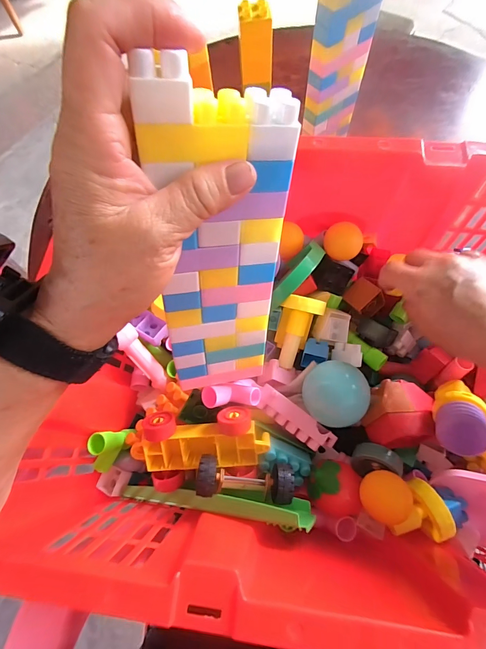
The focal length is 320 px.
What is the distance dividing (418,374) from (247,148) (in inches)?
11.09

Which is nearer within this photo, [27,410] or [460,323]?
[27,410]

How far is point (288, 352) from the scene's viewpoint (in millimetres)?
320

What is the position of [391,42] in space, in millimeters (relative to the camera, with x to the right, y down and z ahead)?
(262, -496, 565)

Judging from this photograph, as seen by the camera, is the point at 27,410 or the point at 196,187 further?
the point at 27,410

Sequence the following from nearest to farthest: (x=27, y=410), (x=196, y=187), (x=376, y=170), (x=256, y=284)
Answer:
(x=196, y=187)
(x=27, y=410)
(x=256, y=284)
(x=376, y=170)

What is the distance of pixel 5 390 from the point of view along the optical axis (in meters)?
0.147

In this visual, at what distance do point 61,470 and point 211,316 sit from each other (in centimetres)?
18.7

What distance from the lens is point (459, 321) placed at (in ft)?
0.752

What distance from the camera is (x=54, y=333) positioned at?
147 mm

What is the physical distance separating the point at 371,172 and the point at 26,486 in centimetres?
37.7

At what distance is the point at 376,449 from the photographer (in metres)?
0.268

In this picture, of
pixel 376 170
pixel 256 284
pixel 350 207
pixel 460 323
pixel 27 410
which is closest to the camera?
pixel 27 410

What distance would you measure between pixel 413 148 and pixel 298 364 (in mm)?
217

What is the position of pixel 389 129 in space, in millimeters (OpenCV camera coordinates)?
(221, -294, 486)

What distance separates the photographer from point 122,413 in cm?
32.4

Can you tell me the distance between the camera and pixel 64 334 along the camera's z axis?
0.487ft

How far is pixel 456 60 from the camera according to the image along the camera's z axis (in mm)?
529

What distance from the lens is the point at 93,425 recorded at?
294 mm

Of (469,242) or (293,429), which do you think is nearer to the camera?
(293,429)

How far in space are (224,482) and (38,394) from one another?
16.7 centimetres

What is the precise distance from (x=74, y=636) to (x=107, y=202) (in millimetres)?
383

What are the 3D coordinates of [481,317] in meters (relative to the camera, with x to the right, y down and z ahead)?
(0.164, -0.005, 0.221)
